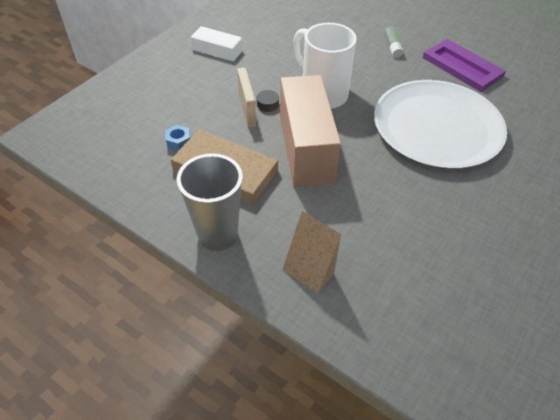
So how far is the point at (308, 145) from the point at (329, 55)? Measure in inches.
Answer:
6.3 inches
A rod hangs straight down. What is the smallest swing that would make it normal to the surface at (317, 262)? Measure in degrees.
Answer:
67°
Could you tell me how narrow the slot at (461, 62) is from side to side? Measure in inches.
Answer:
1.0 inches
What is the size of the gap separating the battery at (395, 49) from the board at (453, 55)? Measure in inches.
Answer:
1.3 inches
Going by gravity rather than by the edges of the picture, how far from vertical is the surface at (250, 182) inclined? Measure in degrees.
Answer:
90°
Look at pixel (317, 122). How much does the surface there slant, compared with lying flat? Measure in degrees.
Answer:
0°
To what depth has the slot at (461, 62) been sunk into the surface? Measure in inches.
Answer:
0.3 inches
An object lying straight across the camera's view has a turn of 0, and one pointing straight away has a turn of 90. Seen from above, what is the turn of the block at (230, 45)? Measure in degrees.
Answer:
24°
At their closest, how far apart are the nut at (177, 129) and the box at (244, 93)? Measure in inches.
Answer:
3.3 inches
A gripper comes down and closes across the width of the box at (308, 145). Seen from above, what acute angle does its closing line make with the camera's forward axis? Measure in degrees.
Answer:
83°
